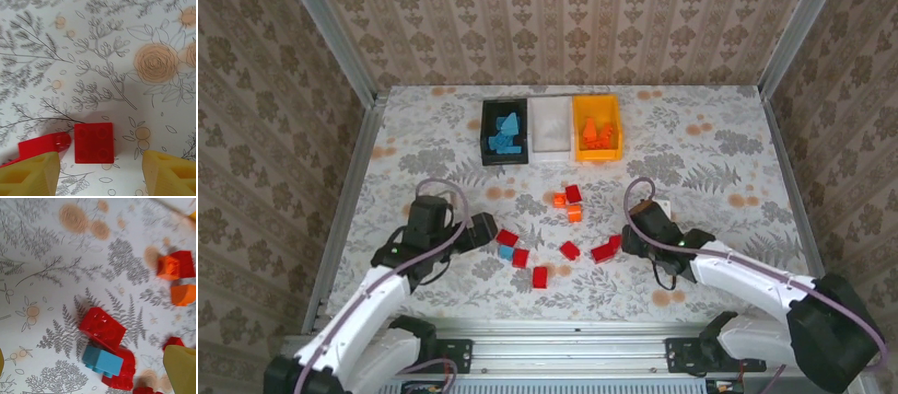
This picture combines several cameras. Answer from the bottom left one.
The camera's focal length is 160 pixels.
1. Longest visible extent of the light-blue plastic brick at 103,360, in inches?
1.7 in.
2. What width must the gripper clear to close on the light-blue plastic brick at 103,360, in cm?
2.5 cm.
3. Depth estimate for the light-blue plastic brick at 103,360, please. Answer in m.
0.167 m.
